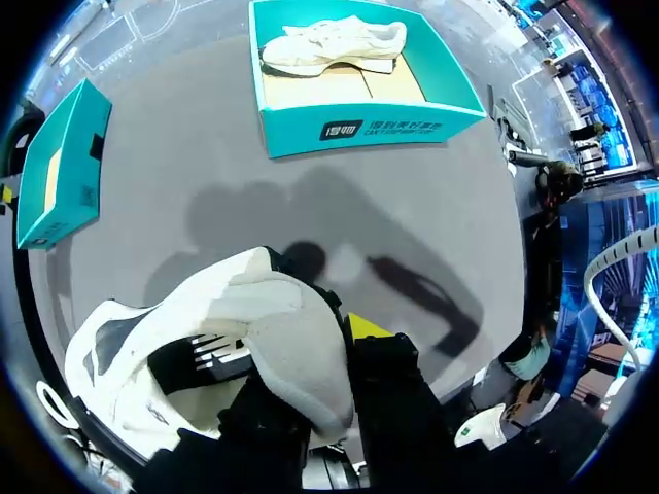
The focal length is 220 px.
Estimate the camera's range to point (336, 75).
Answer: ~14in.
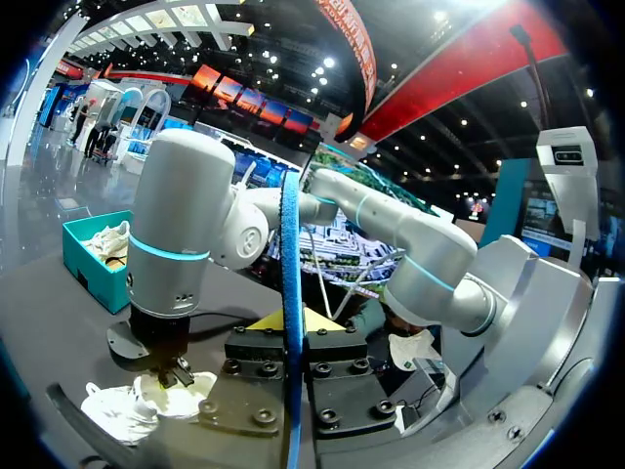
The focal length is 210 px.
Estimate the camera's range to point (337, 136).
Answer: ~260in.
